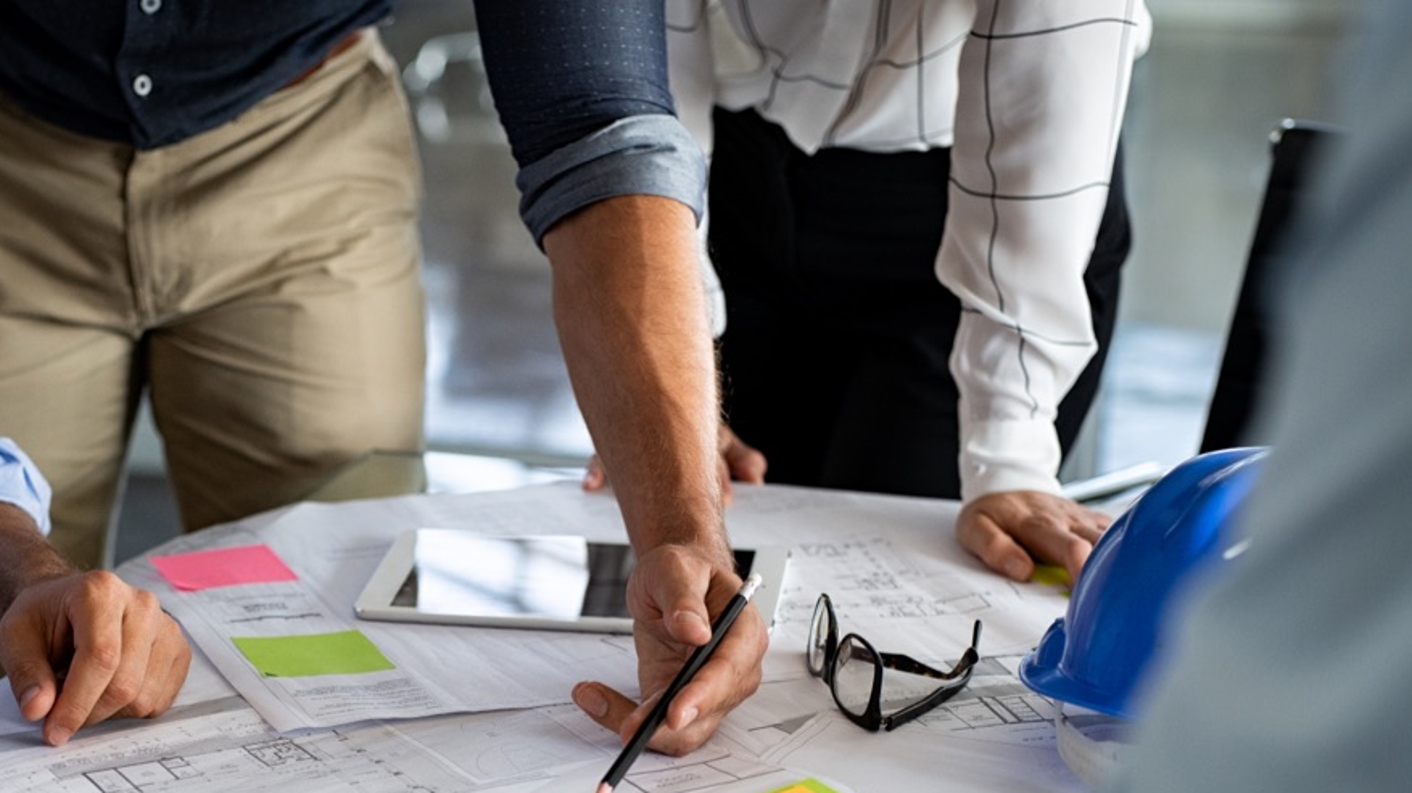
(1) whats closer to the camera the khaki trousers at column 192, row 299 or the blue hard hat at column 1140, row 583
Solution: The blue hard hat is in front.
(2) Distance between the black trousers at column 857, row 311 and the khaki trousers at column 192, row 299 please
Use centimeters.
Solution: That's roughly 49.5 centimeters.
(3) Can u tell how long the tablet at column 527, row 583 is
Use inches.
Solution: I'd say 9.9 inches.
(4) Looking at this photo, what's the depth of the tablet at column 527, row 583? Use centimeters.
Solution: Maybe 173.8 centimeters.
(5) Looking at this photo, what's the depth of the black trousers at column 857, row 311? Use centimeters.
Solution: Maybe 214.2 centimeters.
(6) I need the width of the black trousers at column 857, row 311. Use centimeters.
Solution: That'd be about 34.0 centimeters.
